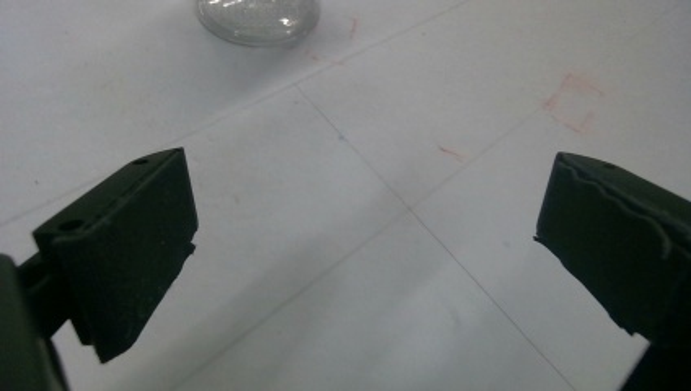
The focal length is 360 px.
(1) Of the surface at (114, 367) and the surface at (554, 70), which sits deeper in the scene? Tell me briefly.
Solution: The surface at (554, 70), by depth.
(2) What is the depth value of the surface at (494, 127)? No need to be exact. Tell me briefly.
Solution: Maybe 20 centimetres.
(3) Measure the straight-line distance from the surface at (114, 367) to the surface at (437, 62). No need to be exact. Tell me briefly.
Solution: Somewhere around 22 centimetres.
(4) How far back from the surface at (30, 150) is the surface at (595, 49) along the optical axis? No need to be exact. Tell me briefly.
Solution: Looks like 9 centimetres.
